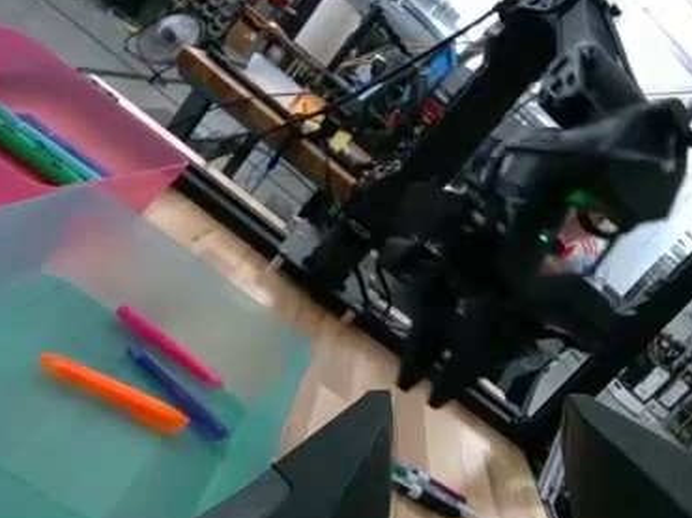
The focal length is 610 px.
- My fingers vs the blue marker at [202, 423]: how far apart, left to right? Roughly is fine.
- 162 millimetres to the left
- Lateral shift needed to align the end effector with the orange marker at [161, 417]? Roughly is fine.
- 176 millimetres to the left
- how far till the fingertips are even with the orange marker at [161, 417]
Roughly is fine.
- around 226 millimetres
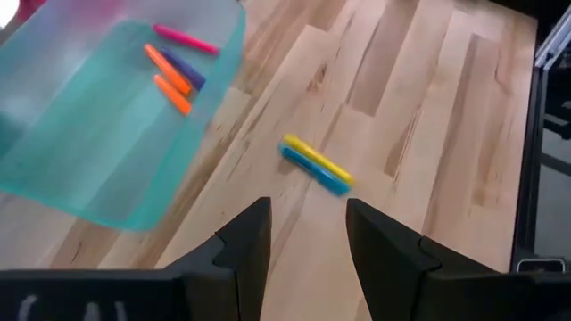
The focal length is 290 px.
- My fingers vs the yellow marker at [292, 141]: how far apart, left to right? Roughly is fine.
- 6 millimetres to the left
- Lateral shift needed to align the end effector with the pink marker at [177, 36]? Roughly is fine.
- 146 millimetres to the left
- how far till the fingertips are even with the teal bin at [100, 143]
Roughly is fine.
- around 190 millimetres
